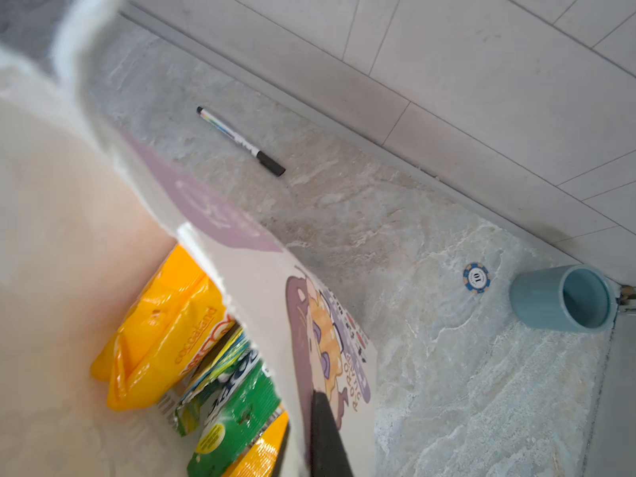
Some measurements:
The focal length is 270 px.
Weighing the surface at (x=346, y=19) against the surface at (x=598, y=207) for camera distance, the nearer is the surface at (x=346, y=19).
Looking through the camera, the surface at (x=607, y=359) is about 40.5cm away.
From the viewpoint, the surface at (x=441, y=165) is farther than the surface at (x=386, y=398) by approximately 8.3cm.
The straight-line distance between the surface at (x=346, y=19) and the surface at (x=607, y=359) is 56.9cm.
